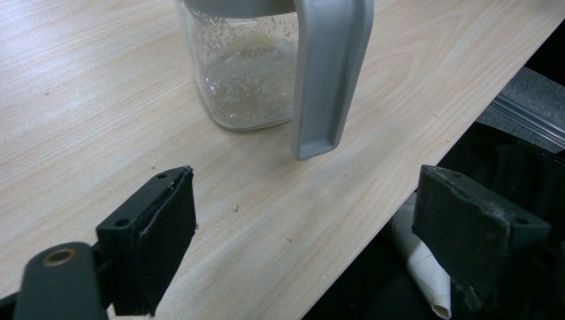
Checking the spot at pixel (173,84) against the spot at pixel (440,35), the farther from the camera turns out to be the spot at pixel (440,35).
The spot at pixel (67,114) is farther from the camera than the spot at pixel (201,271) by 0.042 m.
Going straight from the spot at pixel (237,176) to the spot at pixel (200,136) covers 0.033 m.
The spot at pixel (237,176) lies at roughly 0.144 m from the camera.
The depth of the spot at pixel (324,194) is 0.140 m.
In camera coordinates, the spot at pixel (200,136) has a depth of 0.156 m.
